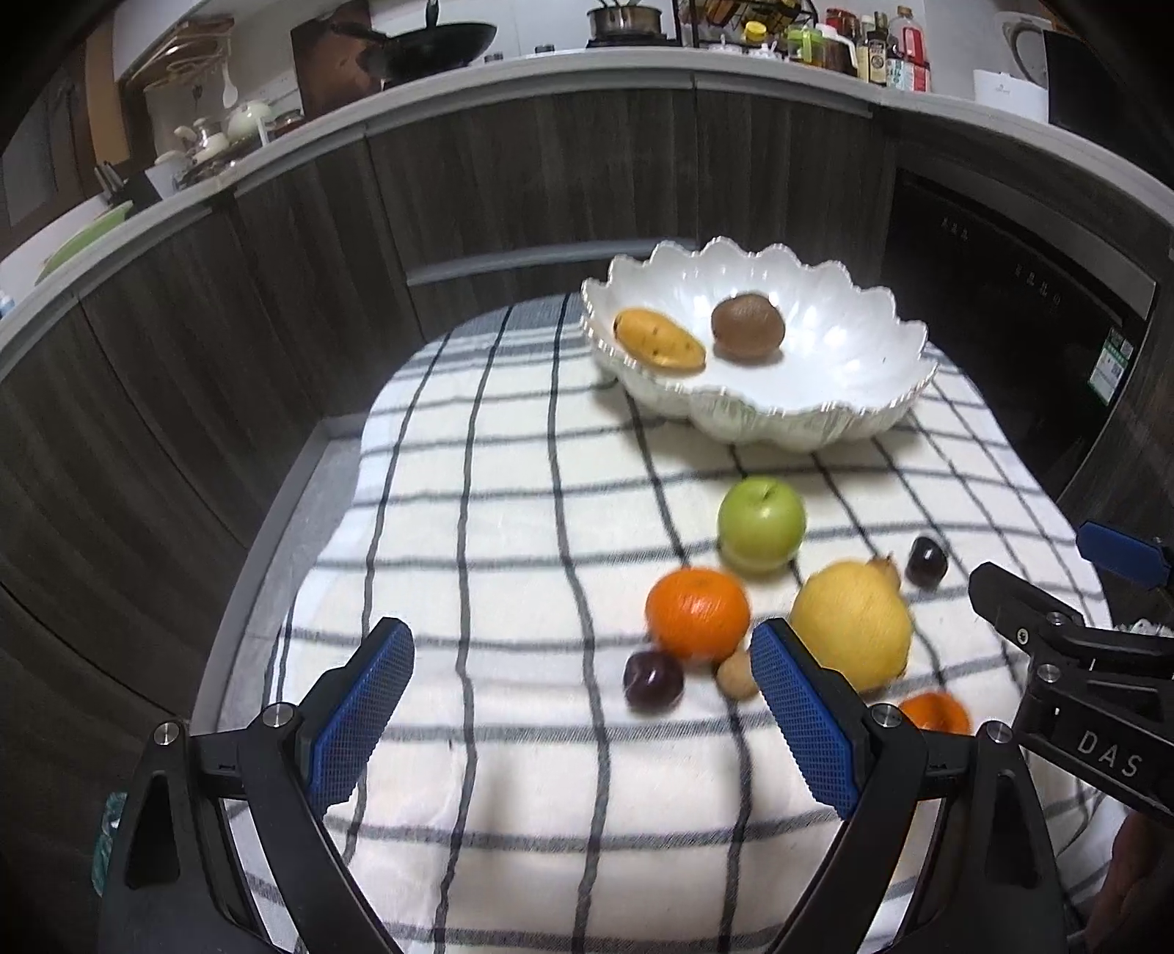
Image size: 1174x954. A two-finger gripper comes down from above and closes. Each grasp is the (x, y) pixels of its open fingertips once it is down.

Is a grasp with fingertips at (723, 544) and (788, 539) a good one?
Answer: No

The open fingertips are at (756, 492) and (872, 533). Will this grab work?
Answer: No

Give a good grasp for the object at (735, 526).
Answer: [[698, 520], [814, 561]]

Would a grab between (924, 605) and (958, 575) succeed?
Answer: No

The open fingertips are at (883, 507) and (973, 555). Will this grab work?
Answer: No

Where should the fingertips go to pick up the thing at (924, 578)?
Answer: [[874, 542], [969, 592]]

